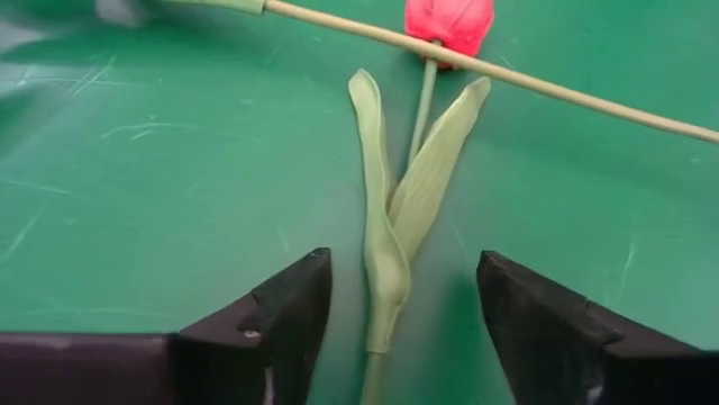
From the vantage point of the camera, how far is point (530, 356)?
0.072 meters

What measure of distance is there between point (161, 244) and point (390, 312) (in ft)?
0.222

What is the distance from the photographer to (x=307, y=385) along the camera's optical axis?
85 millimetres

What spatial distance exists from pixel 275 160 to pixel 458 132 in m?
0.063

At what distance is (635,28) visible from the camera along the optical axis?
17.7 centimetres

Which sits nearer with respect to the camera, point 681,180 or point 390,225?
point 390,225

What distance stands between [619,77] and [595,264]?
0.312 feet

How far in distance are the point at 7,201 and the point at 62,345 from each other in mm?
100

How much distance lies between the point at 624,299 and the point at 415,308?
6.8 centimetres

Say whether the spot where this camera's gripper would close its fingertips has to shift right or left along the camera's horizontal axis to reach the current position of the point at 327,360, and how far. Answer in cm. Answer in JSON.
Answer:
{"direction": "left", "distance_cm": 1.9}

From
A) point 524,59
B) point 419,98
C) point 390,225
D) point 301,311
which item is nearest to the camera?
point 301,311

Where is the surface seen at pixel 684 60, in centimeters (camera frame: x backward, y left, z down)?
(-17.1, -15.3, -6.9)

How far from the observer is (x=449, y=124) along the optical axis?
12.1 centimetres

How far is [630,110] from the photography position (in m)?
0.135

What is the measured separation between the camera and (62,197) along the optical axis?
10.5 centimetres

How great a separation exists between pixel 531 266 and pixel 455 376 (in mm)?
43

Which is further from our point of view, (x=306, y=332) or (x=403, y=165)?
(x=403, y=165)

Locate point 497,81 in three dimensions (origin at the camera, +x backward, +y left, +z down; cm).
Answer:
(-14.9, -5.5, -5.1)

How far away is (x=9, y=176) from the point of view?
0.106 m

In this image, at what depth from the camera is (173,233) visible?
105mm

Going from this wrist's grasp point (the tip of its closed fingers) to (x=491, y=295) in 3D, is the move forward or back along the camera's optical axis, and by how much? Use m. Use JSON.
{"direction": "back", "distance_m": 0.026}

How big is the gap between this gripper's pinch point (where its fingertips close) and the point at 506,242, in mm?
38

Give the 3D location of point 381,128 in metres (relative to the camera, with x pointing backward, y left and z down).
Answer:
(-0.122, -0.006, -0.026)

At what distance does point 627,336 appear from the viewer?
60mm

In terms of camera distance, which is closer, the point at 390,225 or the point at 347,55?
the point at 390,225

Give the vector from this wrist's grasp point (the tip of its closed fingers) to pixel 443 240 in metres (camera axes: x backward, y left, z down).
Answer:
(-0.005, -0.015, -0.008)

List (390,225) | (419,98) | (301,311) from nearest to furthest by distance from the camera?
(301,311)
(390,225)
(419,98)
